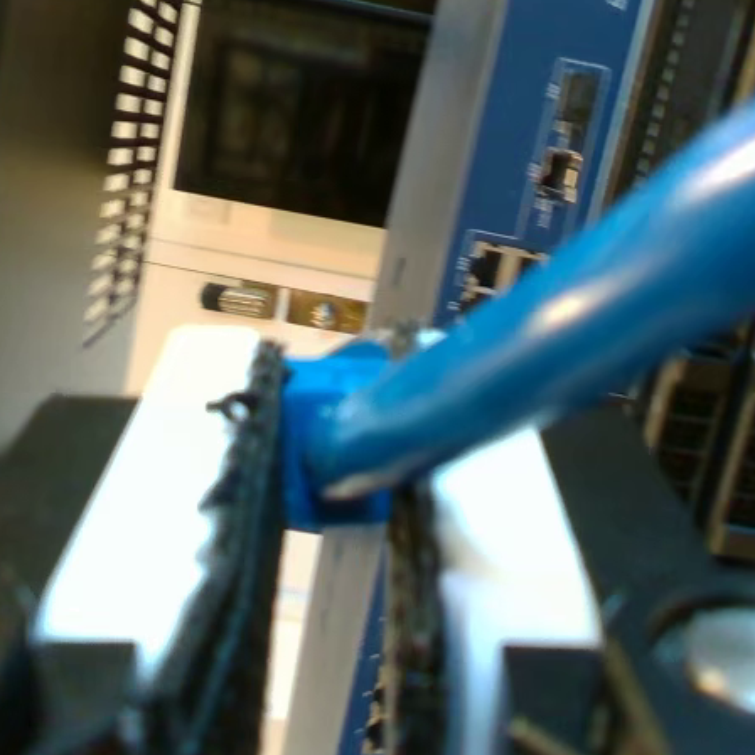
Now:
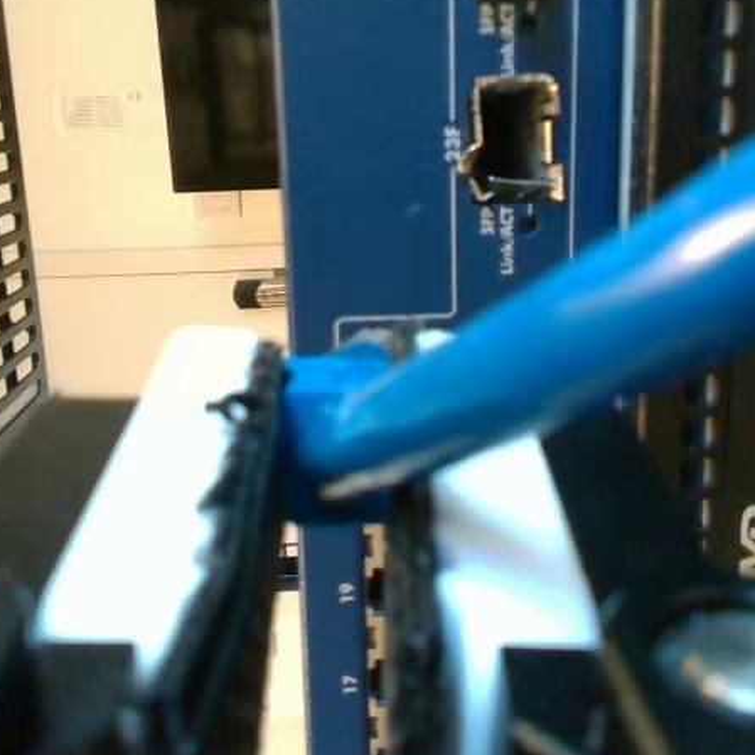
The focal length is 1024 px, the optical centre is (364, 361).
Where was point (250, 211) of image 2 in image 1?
[233, 219]
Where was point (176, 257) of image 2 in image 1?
[155, 246]
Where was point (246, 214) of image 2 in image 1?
[229, 222]
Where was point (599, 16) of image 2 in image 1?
[597, 133]
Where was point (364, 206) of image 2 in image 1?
[491, 186]
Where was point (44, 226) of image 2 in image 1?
hidden
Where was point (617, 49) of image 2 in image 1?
[601, 147]
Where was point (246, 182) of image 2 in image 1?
[237, 193]
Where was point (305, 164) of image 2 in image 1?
[473, 164]
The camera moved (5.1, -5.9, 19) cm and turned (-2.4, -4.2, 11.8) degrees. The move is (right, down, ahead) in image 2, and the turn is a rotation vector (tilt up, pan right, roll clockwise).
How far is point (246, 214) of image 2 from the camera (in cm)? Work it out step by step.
In image 1: (229, 222)
Lens distortion: small
Corrected for the turn = (229, 222) rotated by (2.4, 4.2, -11.8) degrees = (274, 203)
Shift in x = 274 - 246 = 28 px
Pixels from centre = 274 - 364 = -90 px
Depth = (focal length * move right - pixels from centre * move ahead) / shift = (1024 * 5.1 - (-90) * 19) / 28 = (5222.4 - (-1710)) / 28 = 6932.4 / 28 = 247.6 cm
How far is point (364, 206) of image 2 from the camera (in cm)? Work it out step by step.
In image 1: (491, 186)
Lens distortion: small
Corrected for the turn = (491, 186) rotated by (2.4, 4.2, -11.8) degrees = (525, 109)
Shift in x = 525 - 364 = 161 px
Pixels from centre = 525 - 364 = 161 px
Depth = (focal length * move right - pixels from centre * move ahead) / shift = (1024 * 5.1 - 161 * 19) / 161 = (5222.4 - 3059) / 161 = 2163.4 / 161 = 13.4 cm
